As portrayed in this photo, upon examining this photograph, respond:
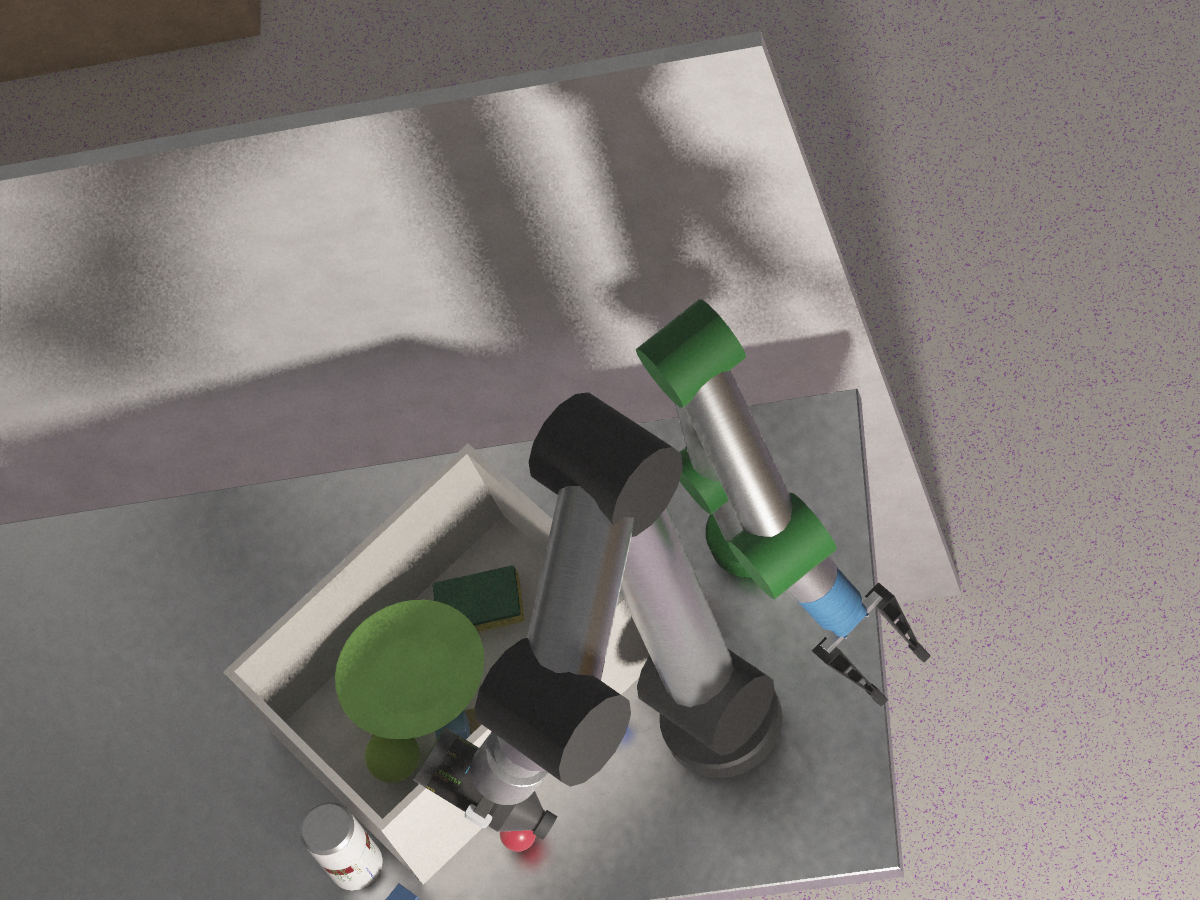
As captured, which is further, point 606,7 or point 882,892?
point 606,7

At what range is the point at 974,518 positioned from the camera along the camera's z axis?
5325 millimetres

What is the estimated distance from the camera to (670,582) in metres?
3.970

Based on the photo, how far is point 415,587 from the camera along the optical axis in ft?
14.815

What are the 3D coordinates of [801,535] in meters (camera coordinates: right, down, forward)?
(0.217, 0.092, 3.961)

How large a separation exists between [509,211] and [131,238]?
44.8cm

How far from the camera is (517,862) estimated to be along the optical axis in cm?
433.6

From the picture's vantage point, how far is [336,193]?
14.072 feet

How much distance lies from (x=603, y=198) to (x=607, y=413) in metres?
0.585

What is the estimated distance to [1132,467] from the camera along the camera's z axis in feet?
17.396

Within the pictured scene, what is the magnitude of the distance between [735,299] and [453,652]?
0.564m

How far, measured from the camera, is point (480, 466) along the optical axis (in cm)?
440.5

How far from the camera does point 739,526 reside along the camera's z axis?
14.315ft

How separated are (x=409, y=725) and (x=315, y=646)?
0.171 metres

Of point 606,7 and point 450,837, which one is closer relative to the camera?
point 450,837

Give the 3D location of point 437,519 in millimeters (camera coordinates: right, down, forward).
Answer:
(-196, 84, 4457)

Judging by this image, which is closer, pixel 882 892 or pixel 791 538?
pixel 791 538
